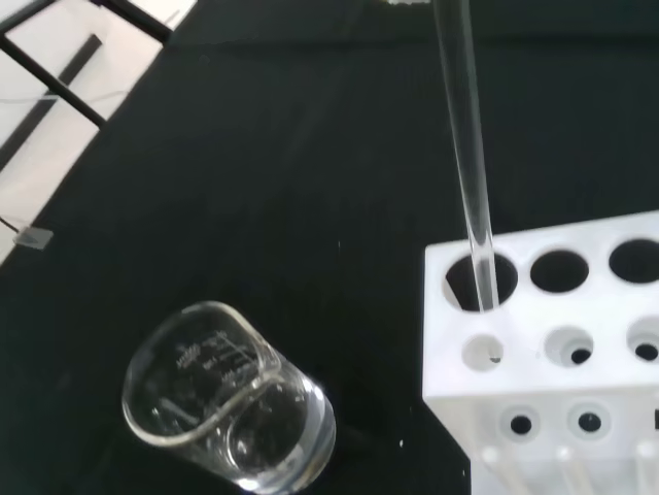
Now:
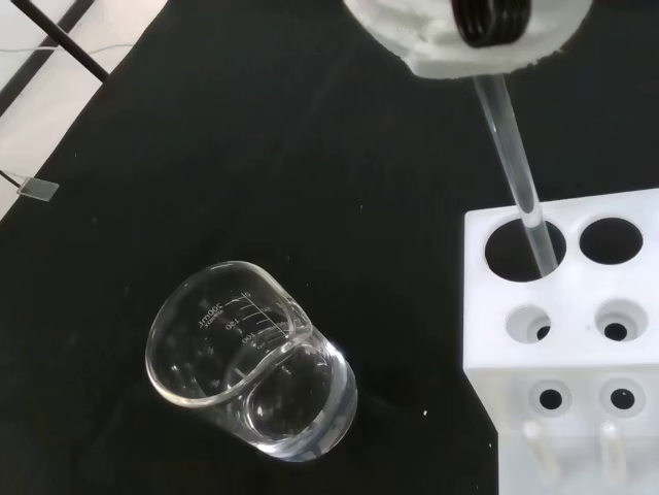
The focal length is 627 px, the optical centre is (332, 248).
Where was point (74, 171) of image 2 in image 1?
[67, 219]
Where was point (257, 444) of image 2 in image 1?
[238, 480]
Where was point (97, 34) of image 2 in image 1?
[98, 82]
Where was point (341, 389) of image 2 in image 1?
[318, 422]
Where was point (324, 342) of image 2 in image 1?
[300, 377]
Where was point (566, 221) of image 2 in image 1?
[518, 254]
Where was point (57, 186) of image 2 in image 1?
[51, 234]
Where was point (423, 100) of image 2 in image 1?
[397, 139]
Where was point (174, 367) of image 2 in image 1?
[153, 407]
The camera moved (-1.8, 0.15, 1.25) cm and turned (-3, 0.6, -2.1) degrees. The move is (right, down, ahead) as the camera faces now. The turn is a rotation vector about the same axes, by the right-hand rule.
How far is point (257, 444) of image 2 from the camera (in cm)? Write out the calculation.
Same point in image 1: (238, 480)
Lens distortion: small
Corrected for the turn = (238, 480) rotated by (3, -0.6, 2.1) degrees = (225, 440)
Disparity in x = 225 - 257 = -32 px
Pixels from centre = 225 - 332 = -107 px
Depth = (focal length * move right - pixels from centre * move ahead) / disparity = (627 * (-1.8) - (-107) * 1.25) / (-32) = (-1128.6 - (-133.75)) / (-32) = -994.85 / (-32) = 31.1 cm
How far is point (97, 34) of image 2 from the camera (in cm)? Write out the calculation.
Same point in image 1: (98, 82)
Lens distortion: small
Corrected for the turn = (98, 82) rotated by (3, -0.6, 2.1) degrees = (94, 37)
Disparity in x = 94 - 97 = -3 px, too small to triangulate
Depth by eye ≈ 220.5 cm
